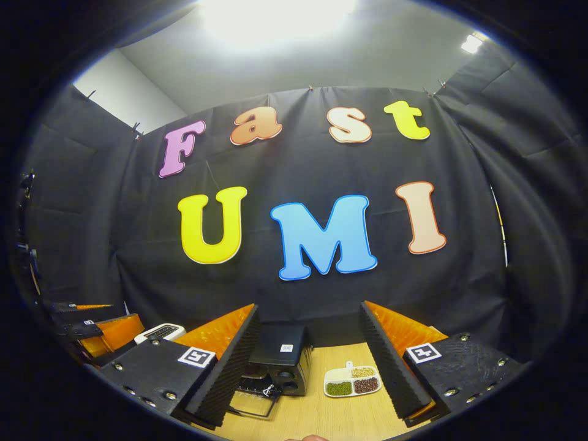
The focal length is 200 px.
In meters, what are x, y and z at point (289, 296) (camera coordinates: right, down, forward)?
(-0.019, 0.298, 0.632)

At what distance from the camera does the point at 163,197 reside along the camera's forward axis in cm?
74.3

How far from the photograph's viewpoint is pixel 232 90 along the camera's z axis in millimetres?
1474

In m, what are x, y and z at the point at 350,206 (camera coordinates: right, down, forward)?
(0.193, -0.054, 0.646)

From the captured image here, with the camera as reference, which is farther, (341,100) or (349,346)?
(341,100)

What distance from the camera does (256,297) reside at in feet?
2.12

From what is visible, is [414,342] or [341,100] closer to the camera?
[414,342]

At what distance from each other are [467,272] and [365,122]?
2.784 feet

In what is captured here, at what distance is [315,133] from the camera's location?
724 millimetres

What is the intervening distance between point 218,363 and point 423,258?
725 mm

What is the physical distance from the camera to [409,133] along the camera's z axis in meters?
0.67

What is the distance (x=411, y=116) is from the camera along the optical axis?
0.68m

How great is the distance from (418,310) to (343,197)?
57.2 centimetres

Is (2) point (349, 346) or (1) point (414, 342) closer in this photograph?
(1) point (414, 342)

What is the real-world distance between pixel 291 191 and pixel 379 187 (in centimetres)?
31.8

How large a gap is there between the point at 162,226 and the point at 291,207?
57.6 cm

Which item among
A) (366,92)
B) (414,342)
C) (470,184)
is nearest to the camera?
(414,342)

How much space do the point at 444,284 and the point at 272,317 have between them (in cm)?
68.0

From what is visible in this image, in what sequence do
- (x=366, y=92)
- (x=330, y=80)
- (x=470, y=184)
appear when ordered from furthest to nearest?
(x=330, y=80)
(x=366, y=92)
(x=470, y=184)

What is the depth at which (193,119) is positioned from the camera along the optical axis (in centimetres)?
83.8

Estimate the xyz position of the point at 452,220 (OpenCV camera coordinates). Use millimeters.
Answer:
(618, -6, 577)

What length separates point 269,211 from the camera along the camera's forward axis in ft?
2.25

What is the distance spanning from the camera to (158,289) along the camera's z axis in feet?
2.14
